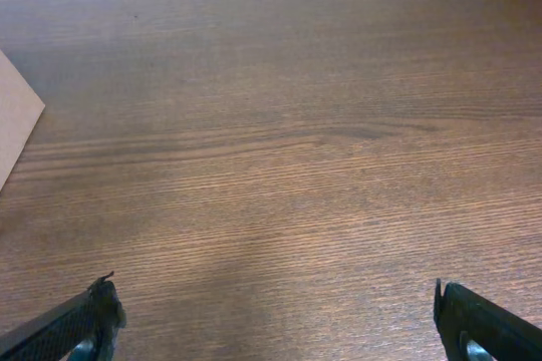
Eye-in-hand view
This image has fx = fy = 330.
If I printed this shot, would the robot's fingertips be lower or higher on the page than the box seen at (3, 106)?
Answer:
lower
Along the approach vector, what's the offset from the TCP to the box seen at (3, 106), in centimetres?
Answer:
16.1
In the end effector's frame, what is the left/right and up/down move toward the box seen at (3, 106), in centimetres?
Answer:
20.1 left, 2.2 up
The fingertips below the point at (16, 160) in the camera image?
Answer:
yes
